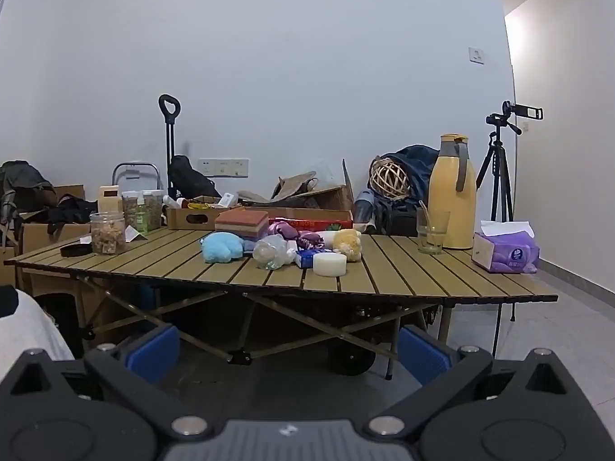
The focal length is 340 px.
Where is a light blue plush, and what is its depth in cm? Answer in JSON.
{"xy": [220, 247], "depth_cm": 64.7}
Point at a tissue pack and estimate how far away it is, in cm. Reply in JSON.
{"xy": [503, 253], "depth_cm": 58.9}
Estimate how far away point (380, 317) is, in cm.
59.7
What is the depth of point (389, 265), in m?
0.664
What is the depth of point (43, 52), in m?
1.456
